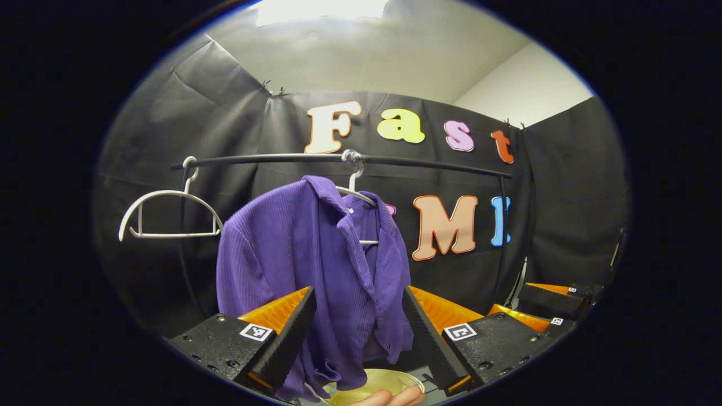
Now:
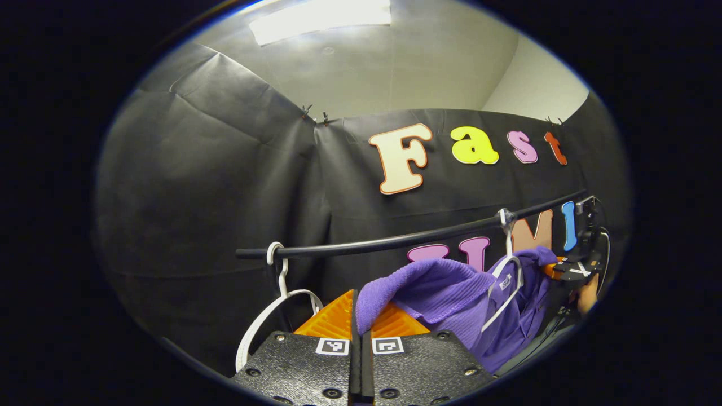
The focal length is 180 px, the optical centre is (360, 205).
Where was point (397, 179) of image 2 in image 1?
[319, 143]
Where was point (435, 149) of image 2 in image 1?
[361, 123]
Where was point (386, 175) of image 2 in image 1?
[311, 139]
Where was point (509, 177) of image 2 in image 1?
[432, 157]
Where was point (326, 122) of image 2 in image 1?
[281, 95]
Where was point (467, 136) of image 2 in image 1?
[397, 117]
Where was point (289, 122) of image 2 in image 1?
[245, 92]
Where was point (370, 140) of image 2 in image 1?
[308, 111]
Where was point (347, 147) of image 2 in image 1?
[289, 115]
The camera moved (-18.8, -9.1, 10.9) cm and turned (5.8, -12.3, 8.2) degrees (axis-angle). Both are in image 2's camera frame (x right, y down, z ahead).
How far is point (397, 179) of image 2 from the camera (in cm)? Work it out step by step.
Same point in image 1: (319, 143)
Lens distortion: too large to triangulate
Estimated depth ≈ 64.1 cm
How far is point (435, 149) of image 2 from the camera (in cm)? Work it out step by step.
Same point in image 1: (361, 123)
Lens distortion: too large to triangulate
Estimated depth ≈ 64.2 cm
